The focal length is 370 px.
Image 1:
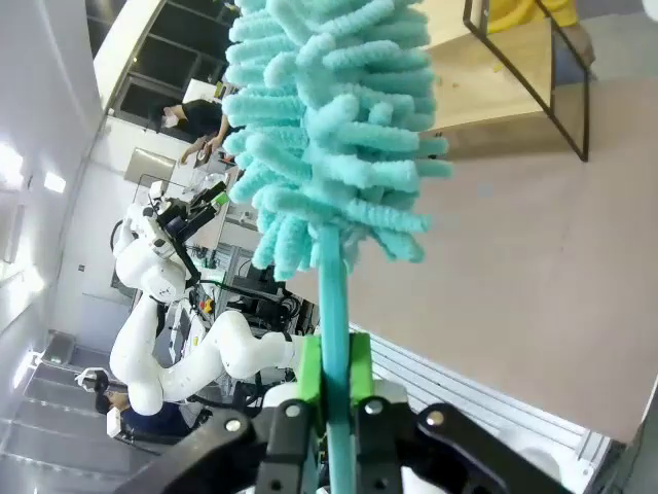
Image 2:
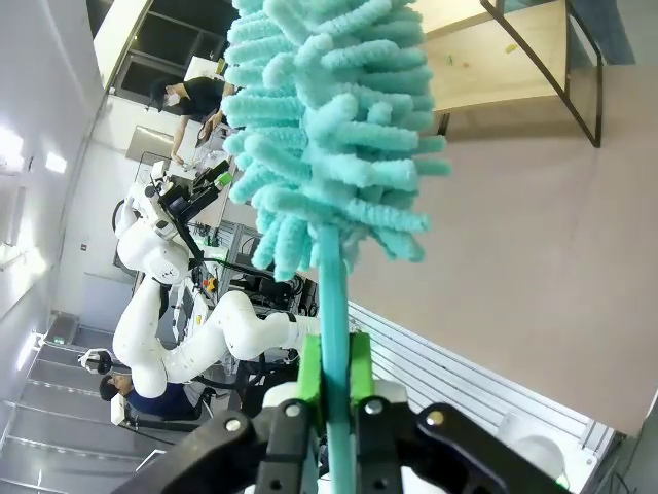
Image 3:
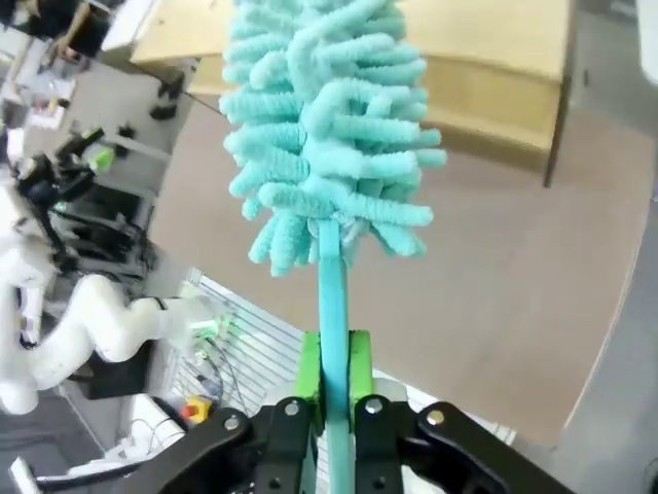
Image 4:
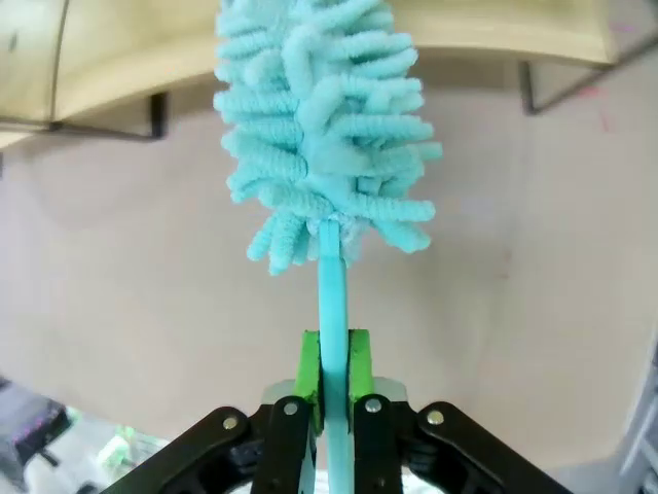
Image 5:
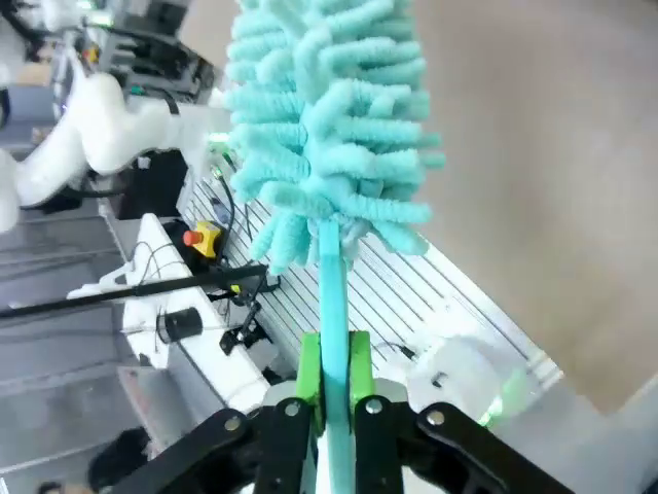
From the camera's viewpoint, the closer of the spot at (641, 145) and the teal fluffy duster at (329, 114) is the teal fluffy duster at (329, 114).
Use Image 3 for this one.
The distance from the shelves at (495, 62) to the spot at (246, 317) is 0.91 m.
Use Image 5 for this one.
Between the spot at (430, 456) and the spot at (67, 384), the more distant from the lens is the spot at (67, 384).
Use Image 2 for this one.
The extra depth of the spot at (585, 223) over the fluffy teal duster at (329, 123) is 0.40 m.
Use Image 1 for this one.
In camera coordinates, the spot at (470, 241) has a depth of 0.72 m.
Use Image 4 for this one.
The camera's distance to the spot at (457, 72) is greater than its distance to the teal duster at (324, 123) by 0.21 m.
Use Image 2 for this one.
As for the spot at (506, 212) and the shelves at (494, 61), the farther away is the spot at (506, 212).
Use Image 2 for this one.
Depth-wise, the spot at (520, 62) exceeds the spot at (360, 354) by 0.35 m.
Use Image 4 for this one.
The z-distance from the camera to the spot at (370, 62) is 0.10 m.
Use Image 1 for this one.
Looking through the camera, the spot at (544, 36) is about 0.46 m away.
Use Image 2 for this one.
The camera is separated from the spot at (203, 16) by 5.63 m.
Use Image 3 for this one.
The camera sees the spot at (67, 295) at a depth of 2.14 m.
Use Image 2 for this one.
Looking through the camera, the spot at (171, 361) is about 1.03 m away.
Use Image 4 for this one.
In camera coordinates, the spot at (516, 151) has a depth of 0.31 m.
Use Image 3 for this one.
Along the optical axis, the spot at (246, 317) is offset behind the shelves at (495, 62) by 0.73 m.
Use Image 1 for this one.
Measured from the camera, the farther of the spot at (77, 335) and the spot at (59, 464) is the spot at (77, 335).
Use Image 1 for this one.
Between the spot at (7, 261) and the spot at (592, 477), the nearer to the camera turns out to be the spot at (592, 477).
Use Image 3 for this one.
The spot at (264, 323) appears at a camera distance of 1.00 m.
